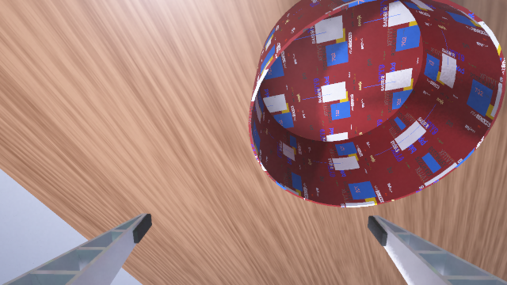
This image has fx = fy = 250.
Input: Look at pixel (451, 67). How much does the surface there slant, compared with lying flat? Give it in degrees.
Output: approximately 89°
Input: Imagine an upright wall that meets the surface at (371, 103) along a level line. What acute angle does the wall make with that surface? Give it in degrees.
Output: approximately 90°
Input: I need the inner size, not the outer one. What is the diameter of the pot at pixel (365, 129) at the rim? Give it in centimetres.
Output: approximately 20.0 centimeters
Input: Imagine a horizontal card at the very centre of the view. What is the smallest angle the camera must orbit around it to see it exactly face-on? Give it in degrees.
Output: approximately 36°
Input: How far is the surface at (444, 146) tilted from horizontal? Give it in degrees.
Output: approximately 90°
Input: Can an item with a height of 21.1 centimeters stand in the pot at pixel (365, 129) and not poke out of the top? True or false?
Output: false
